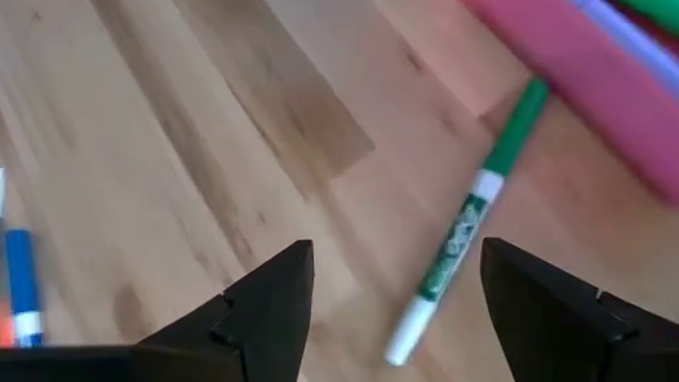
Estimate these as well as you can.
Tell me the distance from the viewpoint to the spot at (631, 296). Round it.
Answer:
16 centimetres.
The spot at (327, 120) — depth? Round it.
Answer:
21 centimetres.
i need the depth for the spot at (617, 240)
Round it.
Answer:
16 centimetres.
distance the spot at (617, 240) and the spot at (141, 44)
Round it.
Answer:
27 centimetres.
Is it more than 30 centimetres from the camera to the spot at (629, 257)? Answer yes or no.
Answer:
No.
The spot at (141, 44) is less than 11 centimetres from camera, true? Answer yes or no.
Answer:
No.
